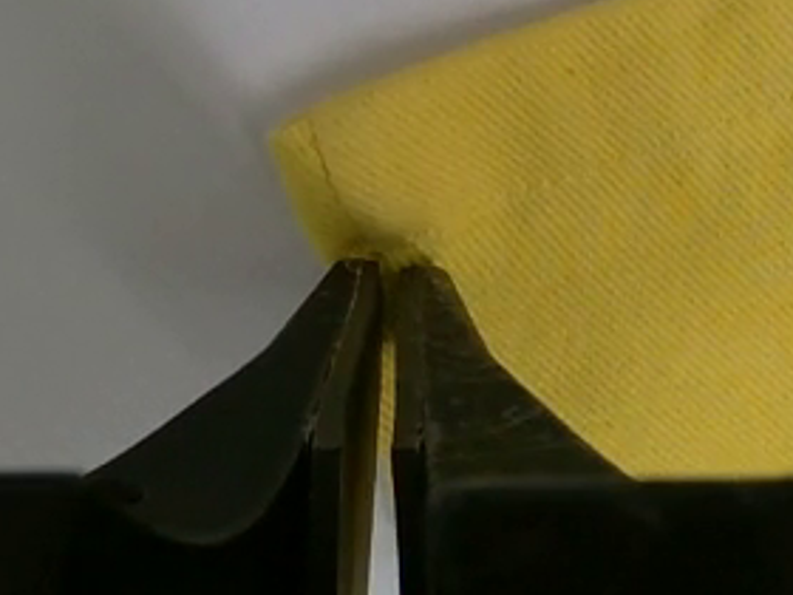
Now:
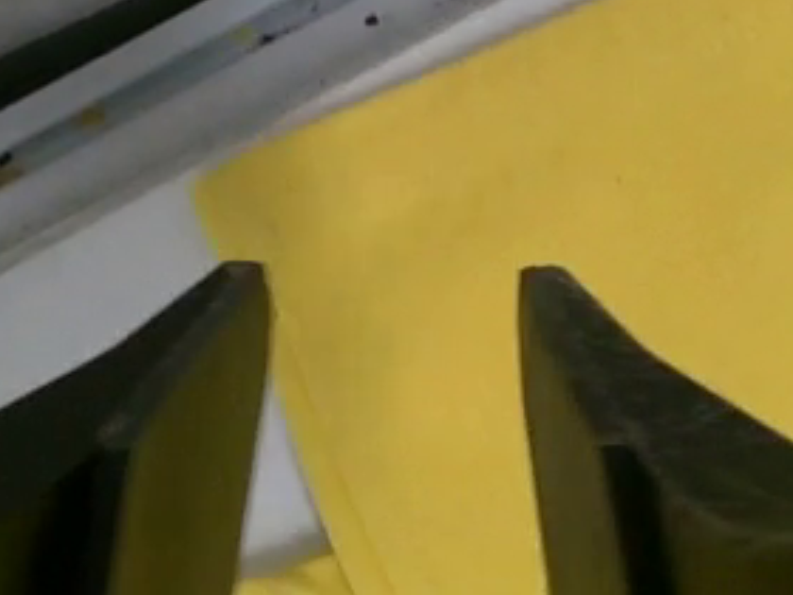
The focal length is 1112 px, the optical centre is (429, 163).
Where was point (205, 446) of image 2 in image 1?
on the gripper
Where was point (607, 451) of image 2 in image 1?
on the gripper
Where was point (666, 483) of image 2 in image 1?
on the gripper
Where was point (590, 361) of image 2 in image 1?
on the gripper
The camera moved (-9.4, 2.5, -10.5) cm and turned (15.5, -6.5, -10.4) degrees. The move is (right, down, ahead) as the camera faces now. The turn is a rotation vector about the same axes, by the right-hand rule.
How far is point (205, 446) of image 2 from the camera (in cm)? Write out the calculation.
Same point in image 1: it moves with the camera, so can't triangulate
Depth by eye ≈ 11.3 cm
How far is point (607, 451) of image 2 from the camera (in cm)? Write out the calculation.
Same point in image 1: it moves with the camera, so can't triangulate
Depth by eye ≈ 8.4 cm
